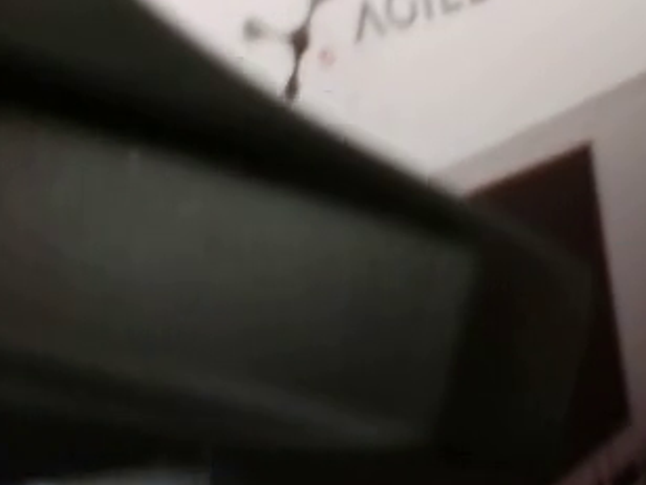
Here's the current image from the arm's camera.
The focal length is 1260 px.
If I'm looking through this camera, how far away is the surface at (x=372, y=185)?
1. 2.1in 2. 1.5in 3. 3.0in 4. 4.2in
4
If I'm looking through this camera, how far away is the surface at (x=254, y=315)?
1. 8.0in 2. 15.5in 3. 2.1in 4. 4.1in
4
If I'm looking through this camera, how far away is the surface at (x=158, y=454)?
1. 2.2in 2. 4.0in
2
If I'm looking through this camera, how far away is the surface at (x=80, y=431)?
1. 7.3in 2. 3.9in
2
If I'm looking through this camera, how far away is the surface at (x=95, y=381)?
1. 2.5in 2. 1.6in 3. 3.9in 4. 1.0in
3
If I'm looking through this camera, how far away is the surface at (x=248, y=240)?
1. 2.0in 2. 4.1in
2
